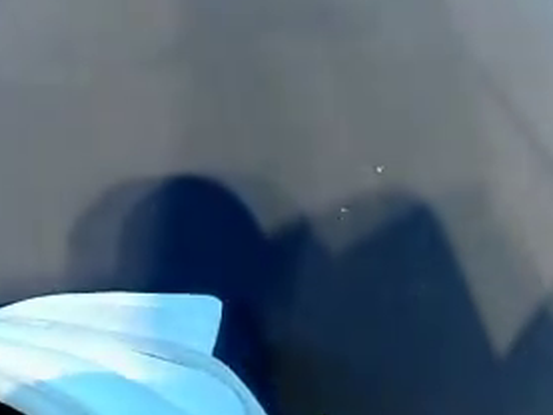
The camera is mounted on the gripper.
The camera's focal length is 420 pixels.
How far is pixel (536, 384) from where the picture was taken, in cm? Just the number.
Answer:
15.7
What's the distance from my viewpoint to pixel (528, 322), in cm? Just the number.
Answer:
16.1
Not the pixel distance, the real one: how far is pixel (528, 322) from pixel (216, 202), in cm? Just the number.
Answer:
14.4
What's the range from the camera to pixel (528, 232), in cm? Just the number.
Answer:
16.7
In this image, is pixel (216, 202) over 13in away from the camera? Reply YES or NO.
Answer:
NO
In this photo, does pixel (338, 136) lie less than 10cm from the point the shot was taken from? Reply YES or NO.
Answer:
NO
